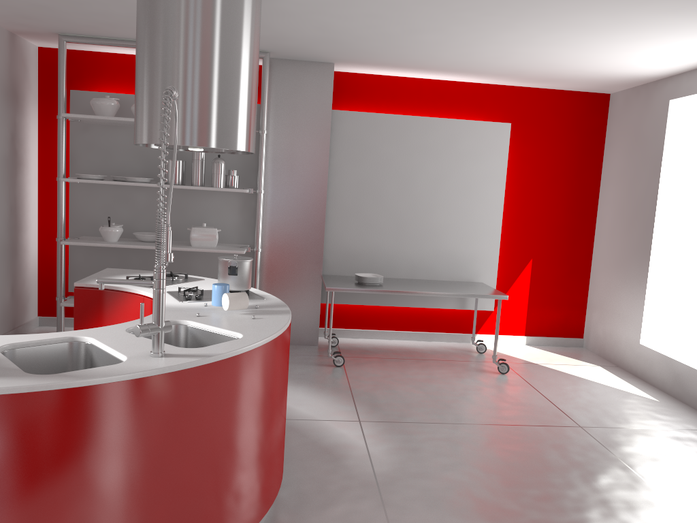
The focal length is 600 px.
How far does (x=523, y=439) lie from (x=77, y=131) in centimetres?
445

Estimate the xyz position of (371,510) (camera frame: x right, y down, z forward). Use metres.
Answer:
(0.11, 1.17, 2.83)

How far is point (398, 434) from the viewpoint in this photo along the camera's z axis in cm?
374

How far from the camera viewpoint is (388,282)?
5.43 metres

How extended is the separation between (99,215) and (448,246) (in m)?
3.23

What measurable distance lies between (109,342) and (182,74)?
4.73ft

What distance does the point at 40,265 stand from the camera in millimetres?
5748

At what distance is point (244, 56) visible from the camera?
10.2 feet

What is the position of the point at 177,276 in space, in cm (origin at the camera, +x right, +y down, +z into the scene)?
(-103, 9, 363)

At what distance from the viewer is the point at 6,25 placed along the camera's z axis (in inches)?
188

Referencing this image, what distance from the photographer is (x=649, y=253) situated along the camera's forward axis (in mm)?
5249

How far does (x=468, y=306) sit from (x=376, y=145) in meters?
1.79

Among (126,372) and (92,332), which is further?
(92,332)

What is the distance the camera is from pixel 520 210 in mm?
6108

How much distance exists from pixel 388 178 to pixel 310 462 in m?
3.06

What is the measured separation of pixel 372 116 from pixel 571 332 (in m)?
3.06

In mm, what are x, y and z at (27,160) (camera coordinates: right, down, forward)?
(-2877, -906, 5411)

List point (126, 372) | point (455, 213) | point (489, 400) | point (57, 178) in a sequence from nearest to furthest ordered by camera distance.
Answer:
point (126, 372) → point (489, 400) → point (57, 178) → point (455, 213)

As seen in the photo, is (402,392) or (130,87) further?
(130,87)

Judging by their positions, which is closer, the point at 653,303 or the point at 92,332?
the point at 92,332

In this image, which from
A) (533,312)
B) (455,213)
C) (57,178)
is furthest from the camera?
(533,312)

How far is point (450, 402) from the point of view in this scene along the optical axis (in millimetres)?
4376

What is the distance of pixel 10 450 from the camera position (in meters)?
1.71
